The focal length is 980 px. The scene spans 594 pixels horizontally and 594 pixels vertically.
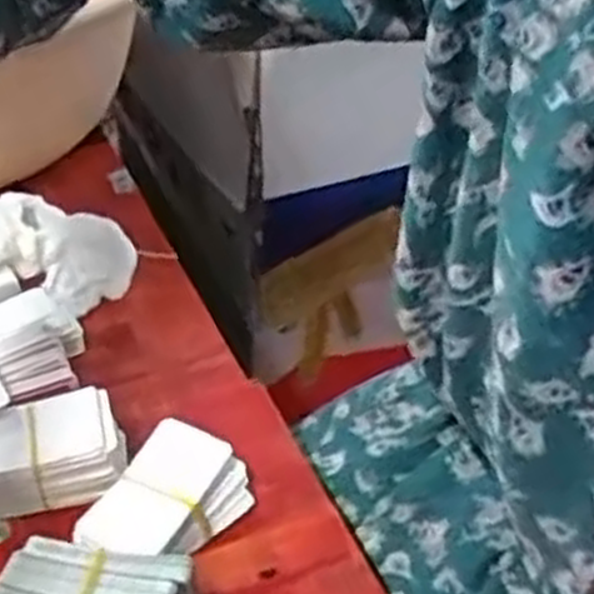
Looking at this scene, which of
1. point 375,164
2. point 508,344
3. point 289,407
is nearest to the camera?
point 508,344

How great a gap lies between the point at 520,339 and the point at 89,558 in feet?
0.514

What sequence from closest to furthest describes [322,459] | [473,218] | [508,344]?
[508,344], [473,218], [322,459]

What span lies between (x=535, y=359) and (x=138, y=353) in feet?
0.743

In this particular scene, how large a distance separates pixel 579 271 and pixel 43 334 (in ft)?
0.783

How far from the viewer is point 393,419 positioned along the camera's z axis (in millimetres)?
437

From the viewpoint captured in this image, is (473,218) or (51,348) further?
(51,348)

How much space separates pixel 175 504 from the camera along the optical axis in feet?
1.142

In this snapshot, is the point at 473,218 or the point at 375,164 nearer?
the point at 473,218

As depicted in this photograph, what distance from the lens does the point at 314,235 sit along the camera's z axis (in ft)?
2.525

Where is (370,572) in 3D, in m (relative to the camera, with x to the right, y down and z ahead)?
(0.025, 0.095, 0.355)

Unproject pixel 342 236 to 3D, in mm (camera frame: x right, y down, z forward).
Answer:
(35, -48, 785)

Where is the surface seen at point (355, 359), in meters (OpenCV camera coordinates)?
(0.050, 0.053, 0.868)

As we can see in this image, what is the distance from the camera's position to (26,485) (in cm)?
35.5

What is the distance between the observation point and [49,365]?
39.4 centimetres

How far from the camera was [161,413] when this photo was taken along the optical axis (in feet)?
1.344

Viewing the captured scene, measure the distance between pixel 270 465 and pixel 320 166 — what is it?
368 millimetres

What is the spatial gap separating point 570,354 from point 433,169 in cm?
6.7

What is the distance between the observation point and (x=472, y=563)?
364 millimetres

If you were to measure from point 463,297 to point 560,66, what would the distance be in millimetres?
93

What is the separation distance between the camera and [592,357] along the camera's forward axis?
250 millimetres

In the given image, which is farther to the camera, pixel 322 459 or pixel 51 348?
pixel 322 459

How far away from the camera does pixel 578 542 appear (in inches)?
10.60
